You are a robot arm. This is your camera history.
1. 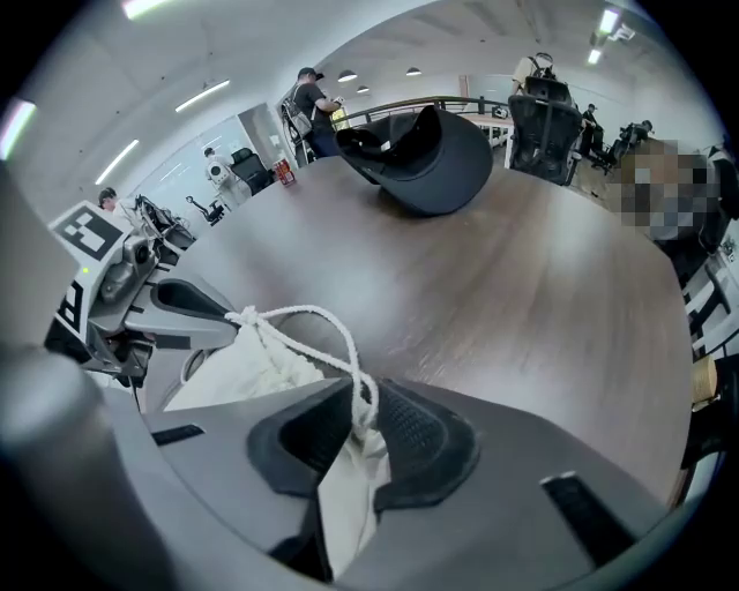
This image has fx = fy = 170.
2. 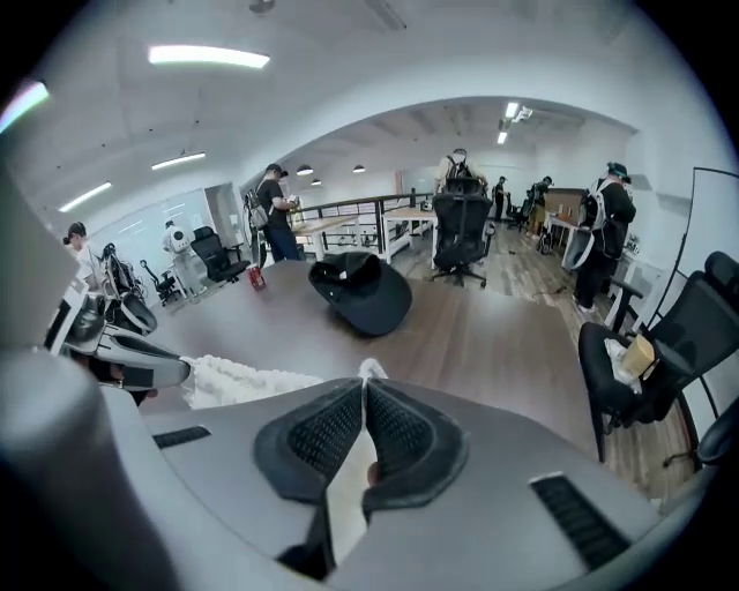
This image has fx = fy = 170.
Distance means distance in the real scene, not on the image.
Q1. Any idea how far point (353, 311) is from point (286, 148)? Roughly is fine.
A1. ~3760 mm

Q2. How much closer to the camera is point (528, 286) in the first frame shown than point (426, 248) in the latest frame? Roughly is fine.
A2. 2949 mm

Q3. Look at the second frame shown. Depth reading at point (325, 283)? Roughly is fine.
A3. ~468 mm

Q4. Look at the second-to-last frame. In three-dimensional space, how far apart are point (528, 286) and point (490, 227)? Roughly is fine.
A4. ~85 mm

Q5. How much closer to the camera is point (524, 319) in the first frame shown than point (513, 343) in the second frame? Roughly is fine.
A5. 170 mm

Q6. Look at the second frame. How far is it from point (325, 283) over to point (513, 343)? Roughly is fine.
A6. ~463 mm

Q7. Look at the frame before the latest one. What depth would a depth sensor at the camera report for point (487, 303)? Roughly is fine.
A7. ~122 mm

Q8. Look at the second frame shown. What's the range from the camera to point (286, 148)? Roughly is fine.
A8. ~2515 mm

